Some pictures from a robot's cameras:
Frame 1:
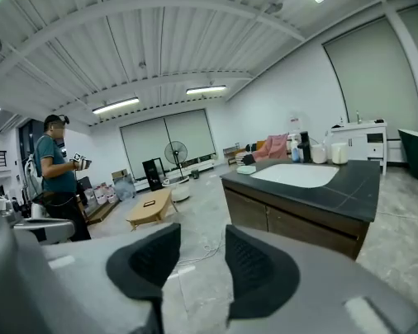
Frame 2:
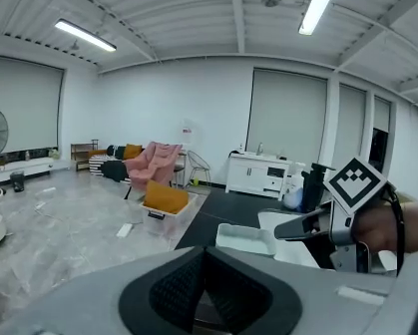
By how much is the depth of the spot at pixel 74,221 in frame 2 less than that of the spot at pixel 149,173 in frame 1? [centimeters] 264 cm
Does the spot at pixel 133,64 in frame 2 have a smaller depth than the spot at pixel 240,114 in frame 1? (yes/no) yes
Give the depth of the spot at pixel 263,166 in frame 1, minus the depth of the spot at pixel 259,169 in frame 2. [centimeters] -162 cm
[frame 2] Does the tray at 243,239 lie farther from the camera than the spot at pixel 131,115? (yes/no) no
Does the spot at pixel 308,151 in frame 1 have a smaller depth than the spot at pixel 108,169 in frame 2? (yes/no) yes
